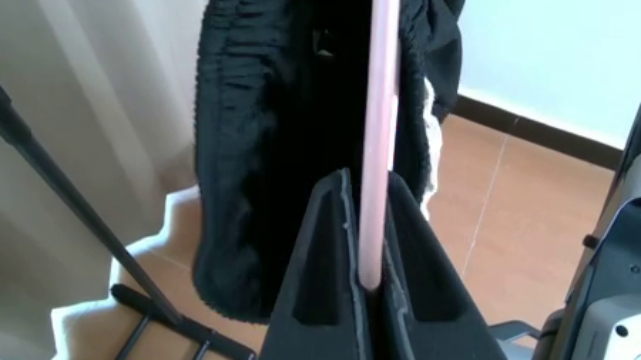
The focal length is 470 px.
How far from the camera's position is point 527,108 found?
145.5 cm

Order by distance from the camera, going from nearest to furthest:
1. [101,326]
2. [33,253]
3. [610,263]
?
[610,263] < [33,253] < [101,326]

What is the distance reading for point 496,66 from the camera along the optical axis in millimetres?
1387

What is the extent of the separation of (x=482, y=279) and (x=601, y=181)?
552mm

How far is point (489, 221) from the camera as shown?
1.320m

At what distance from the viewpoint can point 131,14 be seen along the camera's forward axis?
0.818 metres

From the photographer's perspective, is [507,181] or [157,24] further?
[507,181]

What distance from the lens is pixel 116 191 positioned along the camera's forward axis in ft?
3.230

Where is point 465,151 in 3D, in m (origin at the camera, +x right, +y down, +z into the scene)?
(0.460, -0.089, 1.463)

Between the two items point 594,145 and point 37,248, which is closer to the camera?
point 37,248

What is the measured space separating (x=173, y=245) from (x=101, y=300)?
22.5 cm

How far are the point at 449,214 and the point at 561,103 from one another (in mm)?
483

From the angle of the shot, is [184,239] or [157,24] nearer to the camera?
[157,24]

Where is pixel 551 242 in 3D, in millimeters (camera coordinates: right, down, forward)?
(658, 179, 1286)

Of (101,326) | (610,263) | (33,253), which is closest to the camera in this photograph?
(610,263)

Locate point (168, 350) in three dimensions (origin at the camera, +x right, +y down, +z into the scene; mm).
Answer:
(-375, 424, 1112)

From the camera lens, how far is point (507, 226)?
1.312 m

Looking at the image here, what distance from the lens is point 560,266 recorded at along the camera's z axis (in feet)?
4.080

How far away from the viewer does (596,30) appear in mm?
1171

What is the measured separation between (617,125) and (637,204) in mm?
1200

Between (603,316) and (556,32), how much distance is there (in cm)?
111.2

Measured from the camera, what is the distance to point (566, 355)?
0.319 m

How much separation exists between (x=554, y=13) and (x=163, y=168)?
105.9 centimetres
